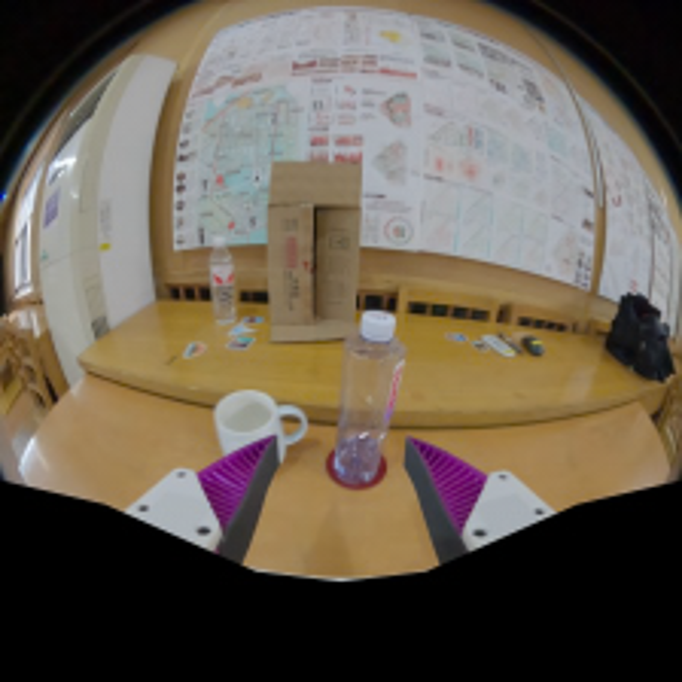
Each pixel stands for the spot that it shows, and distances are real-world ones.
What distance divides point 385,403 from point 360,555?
19.0 cm

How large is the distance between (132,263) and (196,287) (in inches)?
11.18

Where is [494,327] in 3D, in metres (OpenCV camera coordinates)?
(0.491, -0.041, 0.754)

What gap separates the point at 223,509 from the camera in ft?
0.260

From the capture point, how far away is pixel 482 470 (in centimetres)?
34.1

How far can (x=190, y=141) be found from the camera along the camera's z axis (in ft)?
1.994

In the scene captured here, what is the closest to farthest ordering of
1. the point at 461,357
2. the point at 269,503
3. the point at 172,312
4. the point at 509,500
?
the point at 509,500, the point at 269,503, the point at 461,357, the point at 172,312

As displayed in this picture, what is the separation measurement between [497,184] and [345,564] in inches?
39.18

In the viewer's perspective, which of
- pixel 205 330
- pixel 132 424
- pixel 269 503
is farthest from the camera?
pixel 205 330

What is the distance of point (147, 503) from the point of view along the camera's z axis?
0.063 m

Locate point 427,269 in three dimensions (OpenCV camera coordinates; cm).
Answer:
(27.3, -22.4, 79.4)

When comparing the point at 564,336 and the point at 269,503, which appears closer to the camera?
the point at 269,503

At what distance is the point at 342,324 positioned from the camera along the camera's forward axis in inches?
26.55

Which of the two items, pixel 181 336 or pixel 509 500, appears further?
pixel 181 336

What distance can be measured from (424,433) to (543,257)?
796 mm

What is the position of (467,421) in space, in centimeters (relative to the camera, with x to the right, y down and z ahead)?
(22.1, 14.3, 41.6)

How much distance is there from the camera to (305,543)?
0.795 ft

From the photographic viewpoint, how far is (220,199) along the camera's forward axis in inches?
28.19

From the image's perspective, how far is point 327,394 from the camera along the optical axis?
1.429 ft

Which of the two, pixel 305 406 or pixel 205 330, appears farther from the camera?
pixel 205 330

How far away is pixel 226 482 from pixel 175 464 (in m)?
0.324

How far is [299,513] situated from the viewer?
0.926 ft

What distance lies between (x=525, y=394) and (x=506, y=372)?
0.274 feet
